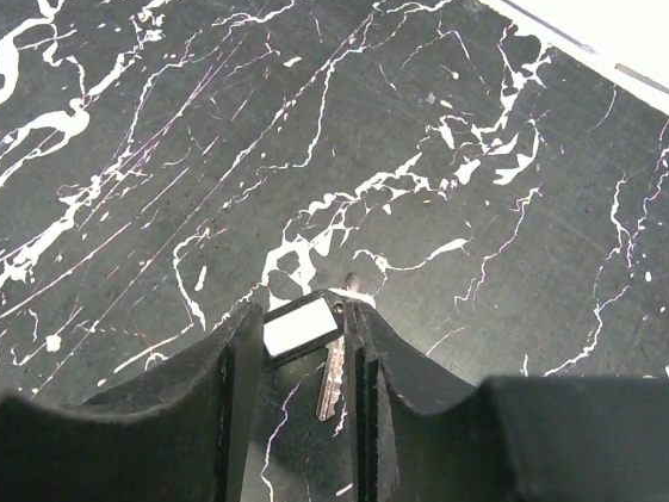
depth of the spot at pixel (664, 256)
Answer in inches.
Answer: 8.3 inches
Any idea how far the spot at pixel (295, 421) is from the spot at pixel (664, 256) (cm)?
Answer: 17.9 centimeters
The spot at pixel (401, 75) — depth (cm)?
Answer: 22.9 centimeters
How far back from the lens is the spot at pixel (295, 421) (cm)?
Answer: 18.5 centimeters
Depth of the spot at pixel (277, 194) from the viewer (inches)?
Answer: 8.2 inches
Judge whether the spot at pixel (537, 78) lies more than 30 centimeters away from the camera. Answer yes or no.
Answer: no
